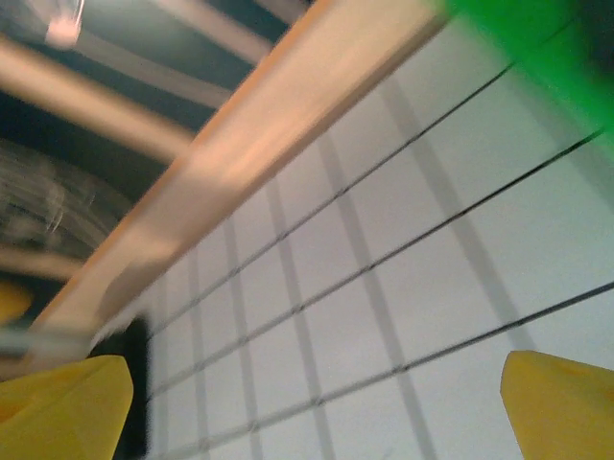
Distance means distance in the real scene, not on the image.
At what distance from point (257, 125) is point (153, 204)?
208mm

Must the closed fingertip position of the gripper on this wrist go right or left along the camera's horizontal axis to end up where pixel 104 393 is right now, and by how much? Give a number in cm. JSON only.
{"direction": "left", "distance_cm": 4.7}

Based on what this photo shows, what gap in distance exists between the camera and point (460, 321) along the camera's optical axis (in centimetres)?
30.2

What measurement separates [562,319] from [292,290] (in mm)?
268

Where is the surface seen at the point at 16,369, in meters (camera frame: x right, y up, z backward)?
(-0.586, -0.274, -0.759)

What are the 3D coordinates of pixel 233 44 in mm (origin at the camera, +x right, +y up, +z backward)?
(-76, 197, -392)

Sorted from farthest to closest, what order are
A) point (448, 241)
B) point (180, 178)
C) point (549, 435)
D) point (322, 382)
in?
point (180, 178), point (322, 382), point (448, 241), point (549, 435)

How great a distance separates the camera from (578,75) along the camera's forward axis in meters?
0.287

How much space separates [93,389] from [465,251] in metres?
0.296

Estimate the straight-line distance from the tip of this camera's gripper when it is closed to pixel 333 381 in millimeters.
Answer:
297

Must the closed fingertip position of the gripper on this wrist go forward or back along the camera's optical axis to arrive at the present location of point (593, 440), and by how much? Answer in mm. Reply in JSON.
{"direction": "back", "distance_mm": 28}

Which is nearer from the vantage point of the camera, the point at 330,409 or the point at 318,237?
the point at 330,409

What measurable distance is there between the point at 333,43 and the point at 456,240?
0.249m

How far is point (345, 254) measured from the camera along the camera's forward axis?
0.402 m

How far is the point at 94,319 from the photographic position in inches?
31.84

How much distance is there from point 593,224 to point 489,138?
0.110 meters

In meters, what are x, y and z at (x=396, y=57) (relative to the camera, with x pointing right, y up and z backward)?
(0.102, 0.201, -0.428)

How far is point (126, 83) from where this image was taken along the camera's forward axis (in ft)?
1.328

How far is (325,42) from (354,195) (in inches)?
6.64

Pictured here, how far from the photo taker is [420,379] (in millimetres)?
311

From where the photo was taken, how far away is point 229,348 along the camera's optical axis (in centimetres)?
49.3

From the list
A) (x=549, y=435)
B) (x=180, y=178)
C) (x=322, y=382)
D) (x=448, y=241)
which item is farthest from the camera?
(x=180, y=178)

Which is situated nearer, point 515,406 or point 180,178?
point 515,406

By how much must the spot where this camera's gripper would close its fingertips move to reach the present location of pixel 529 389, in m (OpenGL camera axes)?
(0.047, 0.000, 0.011)

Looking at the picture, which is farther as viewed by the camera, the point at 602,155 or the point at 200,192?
the point at 200,192

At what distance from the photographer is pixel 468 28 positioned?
14.76 inches

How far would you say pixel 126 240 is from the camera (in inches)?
24.27
